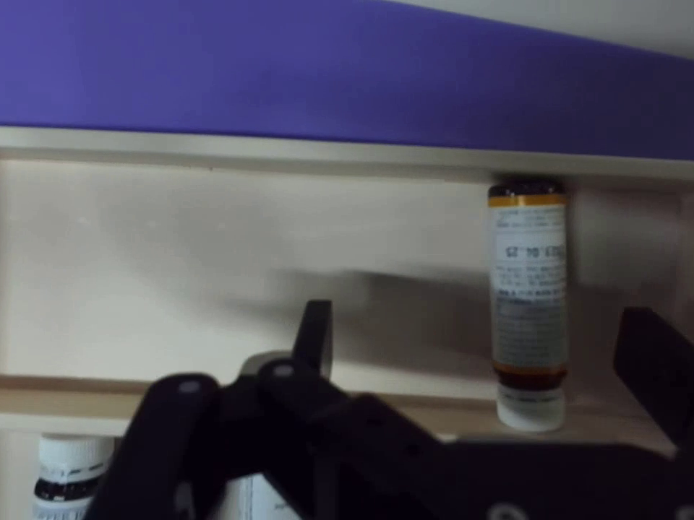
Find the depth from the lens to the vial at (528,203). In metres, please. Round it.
Approximately 0.16 metres.
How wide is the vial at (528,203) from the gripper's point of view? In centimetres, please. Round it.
Somewhere near 2 centimetres.
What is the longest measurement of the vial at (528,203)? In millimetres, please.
About 81 millimetres, I think.
